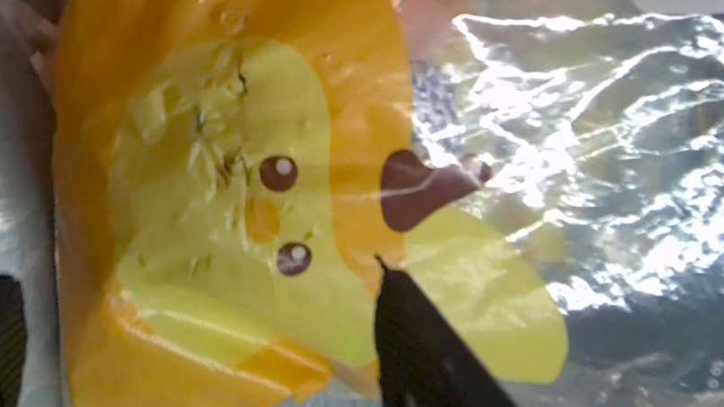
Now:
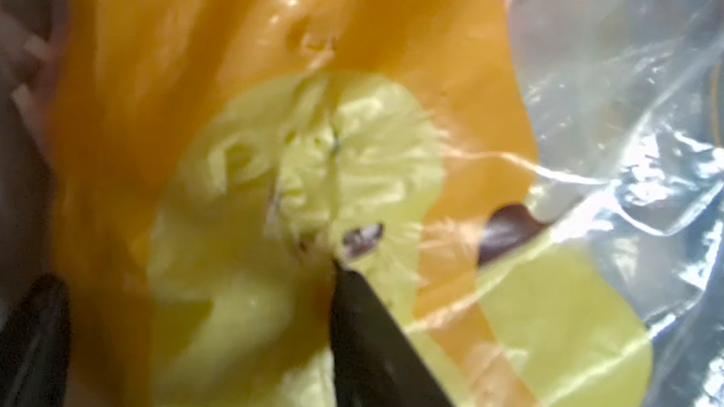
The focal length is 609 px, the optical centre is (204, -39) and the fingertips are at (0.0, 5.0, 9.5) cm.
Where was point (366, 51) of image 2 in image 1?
[269, 23]
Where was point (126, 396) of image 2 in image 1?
[101, 272]
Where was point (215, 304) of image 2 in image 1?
[157, 202]
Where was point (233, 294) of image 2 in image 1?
[171, 196]
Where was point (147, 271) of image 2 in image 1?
[109, 174]
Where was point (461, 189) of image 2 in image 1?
[350, 132]
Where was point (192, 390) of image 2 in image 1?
[143, 267]
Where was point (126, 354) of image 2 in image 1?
[99, 239]
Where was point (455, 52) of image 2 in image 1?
[338, 24]
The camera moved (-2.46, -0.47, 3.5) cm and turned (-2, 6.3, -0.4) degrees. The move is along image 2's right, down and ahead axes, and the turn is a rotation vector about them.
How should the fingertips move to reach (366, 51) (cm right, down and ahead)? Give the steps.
Same point in image 1: (269, 23)
Lens distortion: small
Corrected for the turn = (269, 23) rotated by (2, -6.3, 0.4) degrees = (201, 1)
Disparity in x = 201 - 366 = -165 px
Pixels from centre = 201 - 204 = -3 px
Depth = (focal length * move right - pixels from centre * move ahead) / disparity = (609 * (-2.46) - (-3) * 3.5) / (-165) = (-1498.14 - (-10.5)) / (-165) = -1487.64 / (-165) = 9.0 cm
Right of the camera = (x - centre x) * depth / focal length = (366 - 204) * 9.0 / 609 = 2.4 cm
Down from the camera = (y - centre y) * depth / focal length = (51 - (-39)) * 9.0 / 609 = 1.3 cm
Offset = (right, down, depth) - fingertips = (2.4, 1.3, 9.0) - (0.0, 5.0, 9.5) = (2.4, -3.7, -0.5) cm
Between the fingers? no
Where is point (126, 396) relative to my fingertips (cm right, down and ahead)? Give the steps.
Same point in image 1: (101, 272)
Lens distortion: small
Corrected for the turn = (101, 272) rotated by (2, -6.3, 0.4) degrees = (31, 252)
Disparity in y = 252 - 396 = -144 px
Pixels from centre = 252 - (-39) = 291 px
Depth = (focal length * move down - pixels from centre * move ahead) / disparity = (609 * (-0.47) - 291 * 3.5) / (-144) = (-286.23 - 1018.5) / (-144) = -1304.73 / (-144) = 9.1 cm
Right of the camera: about -1.2 cm
Down from the camera: about 6.1 cm
Offset = (right, down, depth) - fingertips = (-1.2, 6.1, 9.1) - (0.0, 5.0, 9.5) = (-1.2, 1.1, -0.4) cm
Between the fingers? yes
